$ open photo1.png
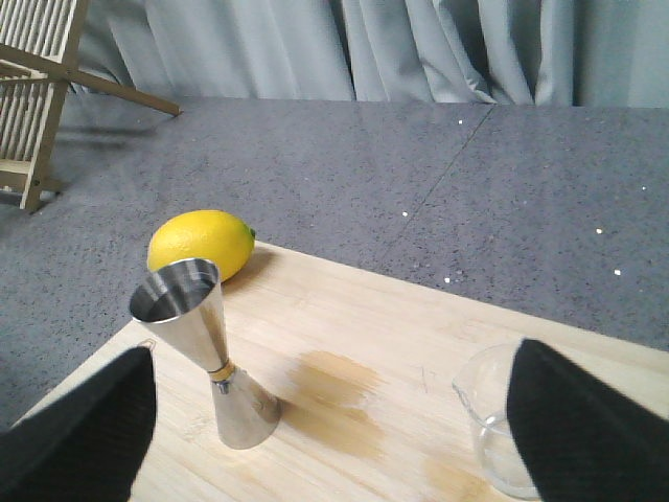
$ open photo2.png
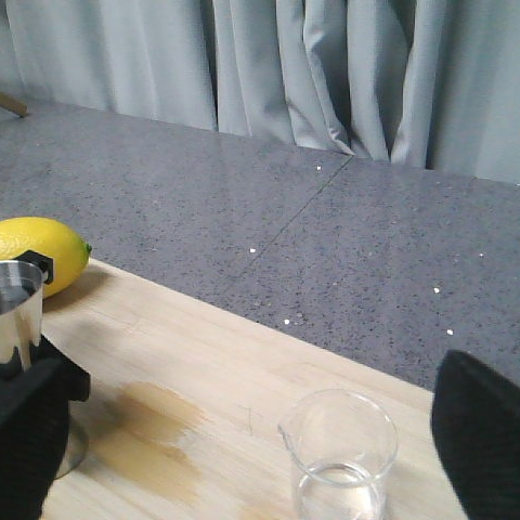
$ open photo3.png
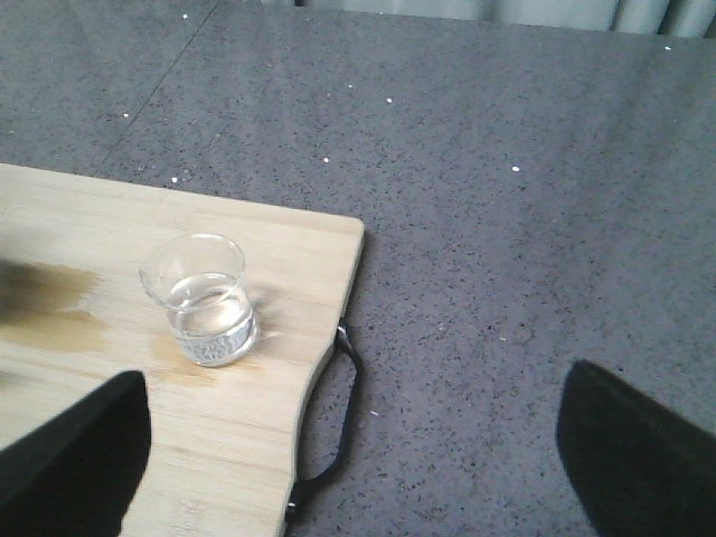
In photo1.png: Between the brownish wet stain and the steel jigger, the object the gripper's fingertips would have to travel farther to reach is the brownish wet stain.
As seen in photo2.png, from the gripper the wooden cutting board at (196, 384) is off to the left.
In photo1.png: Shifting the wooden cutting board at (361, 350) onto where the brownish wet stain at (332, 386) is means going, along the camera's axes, 0.8 in left, 0.7 in down and 0.7 in back.
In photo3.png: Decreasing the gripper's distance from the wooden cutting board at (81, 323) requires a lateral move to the left.
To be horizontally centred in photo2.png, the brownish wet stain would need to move right.
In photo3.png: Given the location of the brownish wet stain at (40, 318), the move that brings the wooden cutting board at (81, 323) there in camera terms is 1.0 in left, 0.1 in up and 0.1 in forward.
